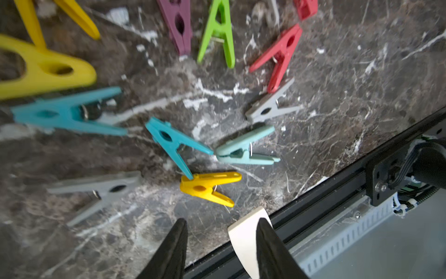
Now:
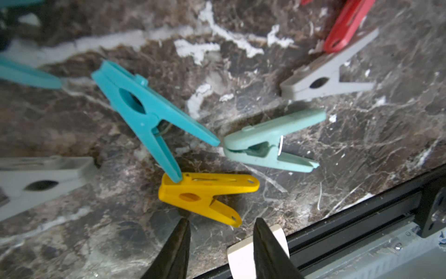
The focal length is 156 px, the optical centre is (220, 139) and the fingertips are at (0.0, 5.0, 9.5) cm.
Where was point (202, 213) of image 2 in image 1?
[209, 198]
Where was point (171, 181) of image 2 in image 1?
[187, 179]
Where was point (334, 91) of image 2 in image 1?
[276, 113]
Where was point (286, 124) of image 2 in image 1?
[251, 136]
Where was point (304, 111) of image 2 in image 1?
[262, 127]
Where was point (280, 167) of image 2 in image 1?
[252, 162]
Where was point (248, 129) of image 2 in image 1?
[229, 142]
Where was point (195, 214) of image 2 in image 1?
[204, 201]
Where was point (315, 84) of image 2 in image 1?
[263, 112]
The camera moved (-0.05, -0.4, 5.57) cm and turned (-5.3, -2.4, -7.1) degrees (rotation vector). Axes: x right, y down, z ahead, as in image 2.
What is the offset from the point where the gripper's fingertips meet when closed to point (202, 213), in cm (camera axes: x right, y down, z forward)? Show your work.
Match in image 1: (209, 198)
Lens distortion: small
Corrected for the turn = (209, 198) rotated by (5.3, 2.4, 7.1) degrees = (210, 181)
Disparity in y = 181 − 213 = -32 px
Pixels from centre = 181 − 139 = 42 px
Depth = (focal length × move down − pixels from centre × move ahead) / disparity = (156 × (-0.4) − 42 × 5.57) / (-32) = (-62.4 − 233.94) / (-32) = -296.34 / (-32) = 9.3 cm
Right of the camera ≈ -1.1 cm
Down from the camera ≈ 4.1 cm
Offset = (right, down, depth) − fingertips = (-1.1, 4.1, 9.3) − (0.0, 5.0, 9.5) = (-1.1, -0.9, -0.2) cm
Between the fingers? yes
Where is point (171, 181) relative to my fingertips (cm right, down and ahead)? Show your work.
Match in image 1: (187, 179)
Lens distortion: small
Corrected for the turn = (187, 179) rotated by (5.3, 2.4, 7.1) degrees = (191, 160)
Disparity in y = 160 − 181 = -21 px
Pixels from centre = 160 − 139 = 21 px
Depth = (focal length × move down − pixels from centre × move ahead) / disparity = (156 × (-0.4) − 21 × 5.57) / (-21) = (-62.4 − 116.97) / (-21) = -179.37 / (-21) = 8.5 cm
Right of the camera ≈ -2.7 cm
Down from the camera ≈ 2.1 cm
Offset = (right, down, depth) − fingertips = (-2.7, 2.1, 8.5) − (0.0, 5.0, 9.5) = (-2.7, -2.9, -1.0) cm
Between the fingers? no
